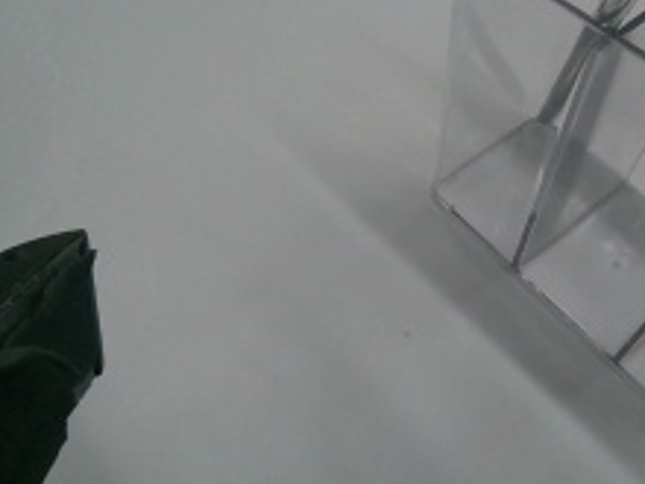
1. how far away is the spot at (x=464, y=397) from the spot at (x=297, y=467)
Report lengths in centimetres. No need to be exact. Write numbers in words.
Five centimetres.
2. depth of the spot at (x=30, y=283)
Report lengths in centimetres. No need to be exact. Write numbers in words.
Eight centimetres.
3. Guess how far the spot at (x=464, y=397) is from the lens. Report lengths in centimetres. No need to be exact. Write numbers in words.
Nineteen centimetres.
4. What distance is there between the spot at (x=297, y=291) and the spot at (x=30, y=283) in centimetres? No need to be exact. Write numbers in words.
Fourteen centimetres.
